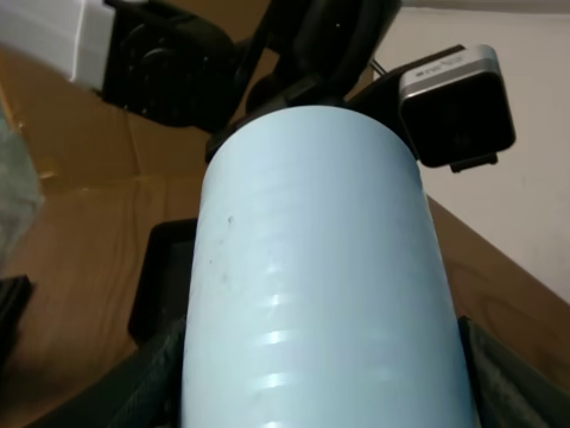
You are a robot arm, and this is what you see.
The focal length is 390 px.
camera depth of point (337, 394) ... 6.3 centimetres
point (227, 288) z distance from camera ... 8.1 centimetres
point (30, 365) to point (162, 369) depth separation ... 41.3 centimetres
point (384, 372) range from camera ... 6.5 centimetres
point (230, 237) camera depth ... 8.8 centimetres
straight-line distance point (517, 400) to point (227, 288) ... 5.7 centimetres
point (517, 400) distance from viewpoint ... 6.4 centimetres
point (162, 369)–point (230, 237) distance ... 3.0 centimetres
